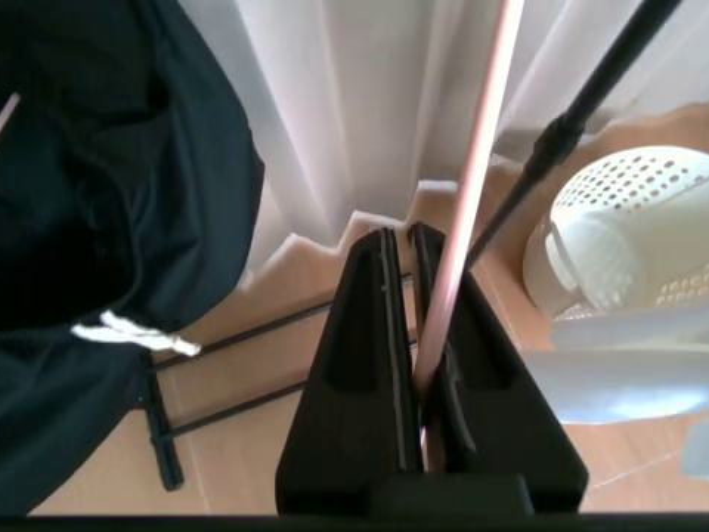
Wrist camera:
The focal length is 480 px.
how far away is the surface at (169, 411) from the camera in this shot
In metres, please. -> 1.206 metres
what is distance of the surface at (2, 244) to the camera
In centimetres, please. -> 30.0 centimetres
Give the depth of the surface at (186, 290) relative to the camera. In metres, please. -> 0.496 metres
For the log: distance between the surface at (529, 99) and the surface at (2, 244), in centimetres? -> 101.1 centimetres
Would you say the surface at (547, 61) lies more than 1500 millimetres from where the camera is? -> no
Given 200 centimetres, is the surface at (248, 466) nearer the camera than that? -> yes
